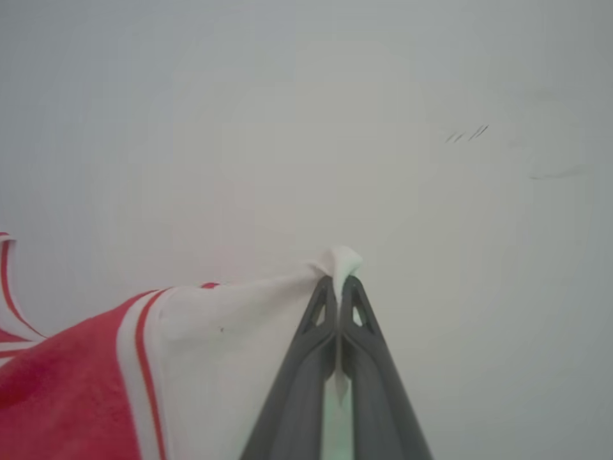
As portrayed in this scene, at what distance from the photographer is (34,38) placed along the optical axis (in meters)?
0.36

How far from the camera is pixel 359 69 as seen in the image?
32.0 cm

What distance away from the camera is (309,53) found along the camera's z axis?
32.7 cm

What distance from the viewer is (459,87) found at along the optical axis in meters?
0.31

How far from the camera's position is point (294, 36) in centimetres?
32.9

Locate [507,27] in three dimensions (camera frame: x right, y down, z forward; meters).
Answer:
(0.204, -0.206, 0.298)

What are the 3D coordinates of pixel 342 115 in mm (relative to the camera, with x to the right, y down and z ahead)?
(37, -117, 324)

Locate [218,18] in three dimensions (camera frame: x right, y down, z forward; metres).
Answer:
(-0.092, -0.223, 0.338)

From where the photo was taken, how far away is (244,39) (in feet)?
1.10

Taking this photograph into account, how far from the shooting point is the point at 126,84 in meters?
0.35

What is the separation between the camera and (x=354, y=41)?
0.32 m

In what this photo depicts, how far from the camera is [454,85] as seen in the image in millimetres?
308
